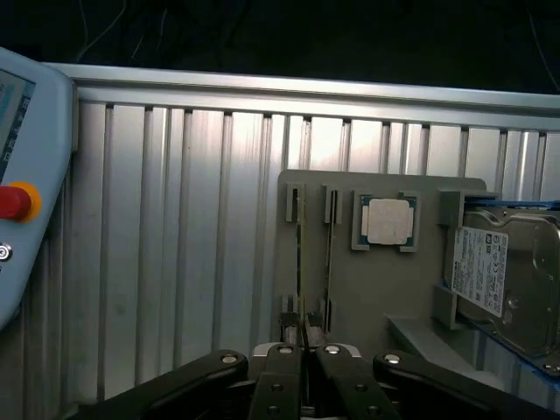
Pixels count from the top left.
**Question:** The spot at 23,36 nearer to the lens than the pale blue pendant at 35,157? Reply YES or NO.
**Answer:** NO.

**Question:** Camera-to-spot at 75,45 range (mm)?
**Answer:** 1204

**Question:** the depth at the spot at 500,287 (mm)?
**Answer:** 251

